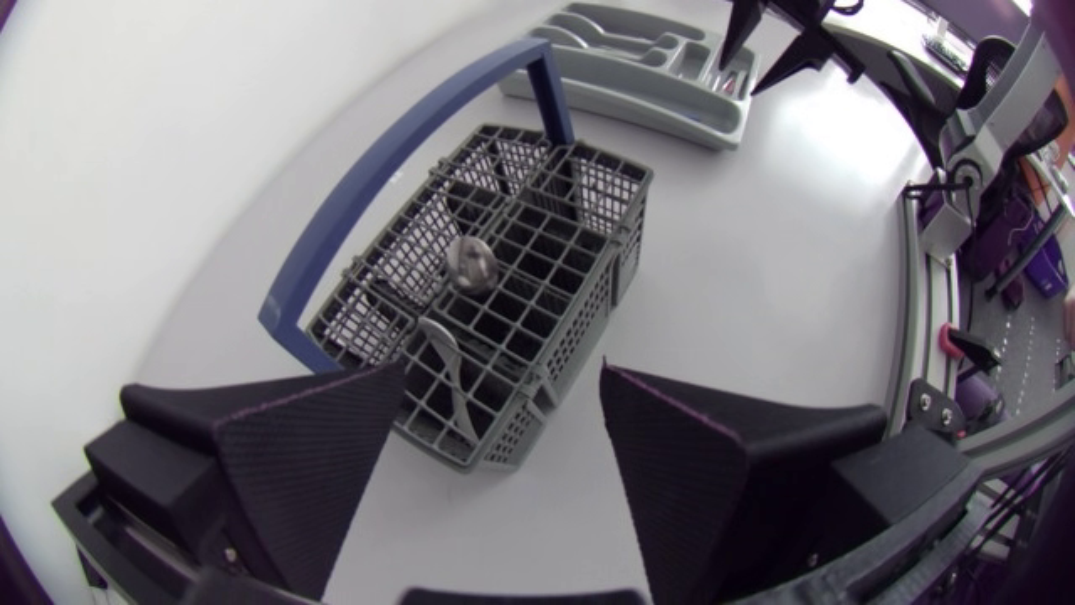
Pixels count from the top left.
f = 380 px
<question>Which is nearer in depth, the basket at (531, 192) or the utensil at (472, 259)?</question>
<answer>The utensil.</answer>
<question>how wide the utensil at (472, 259) is? (in m) Roughly is fine.</question>
<answer>0.03m.</answer>
<question>Could you work out the distance between the basket at (531, 192) and the utensil at (472, 259)? (in m) Roughly is fine.</question>
<answer>0.07m.</answer>
